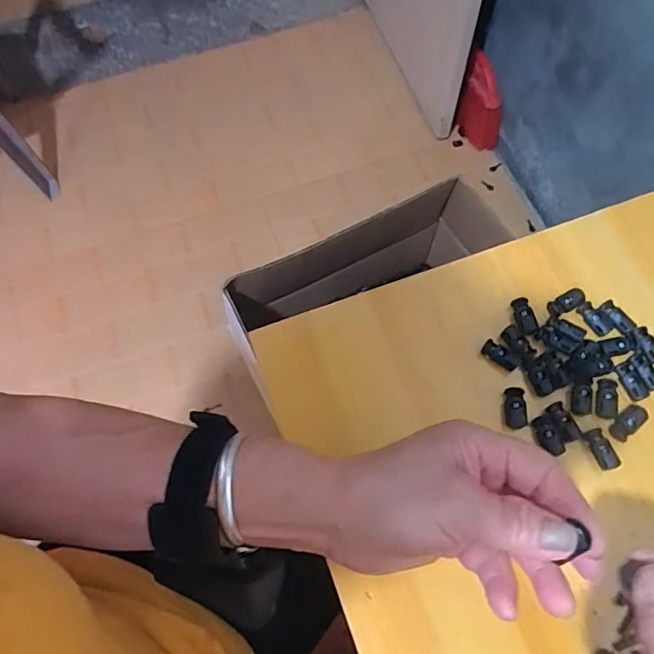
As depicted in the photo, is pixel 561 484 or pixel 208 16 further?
pixel 208 16

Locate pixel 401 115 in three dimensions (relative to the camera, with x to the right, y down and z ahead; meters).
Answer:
(0.172, -0.486, 1.196)

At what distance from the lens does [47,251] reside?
42.47 inches

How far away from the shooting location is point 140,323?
1.006 m

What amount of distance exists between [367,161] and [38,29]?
0.866 meters

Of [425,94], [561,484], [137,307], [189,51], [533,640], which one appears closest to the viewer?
[561,484]

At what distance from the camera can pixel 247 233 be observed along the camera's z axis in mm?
1085

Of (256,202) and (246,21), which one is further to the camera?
(246,21)

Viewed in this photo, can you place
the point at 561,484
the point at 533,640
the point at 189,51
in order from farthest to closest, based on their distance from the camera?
the point at 189,51 → the point at 533,640 → the point at 561,484

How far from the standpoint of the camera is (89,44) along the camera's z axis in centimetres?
134.2

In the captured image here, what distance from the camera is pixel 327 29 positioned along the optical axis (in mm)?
1354

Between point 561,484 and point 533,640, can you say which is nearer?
point 561,484

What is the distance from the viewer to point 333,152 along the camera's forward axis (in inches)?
44.88

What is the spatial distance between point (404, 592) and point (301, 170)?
37.04 inches

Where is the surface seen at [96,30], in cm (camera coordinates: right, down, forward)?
(-60.2, -77.4, 136.1)

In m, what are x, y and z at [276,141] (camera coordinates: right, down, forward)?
(-0.114, -0.415, 1.167)

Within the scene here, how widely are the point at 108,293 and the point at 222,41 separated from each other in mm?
762

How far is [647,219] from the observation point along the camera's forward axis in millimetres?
425

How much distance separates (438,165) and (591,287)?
810 millimetres

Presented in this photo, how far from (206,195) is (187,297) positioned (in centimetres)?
24.9

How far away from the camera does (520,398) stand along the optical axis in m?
0.358

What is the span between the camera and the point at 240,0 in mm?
1321

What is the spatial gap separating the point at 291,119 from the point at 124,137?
385mm
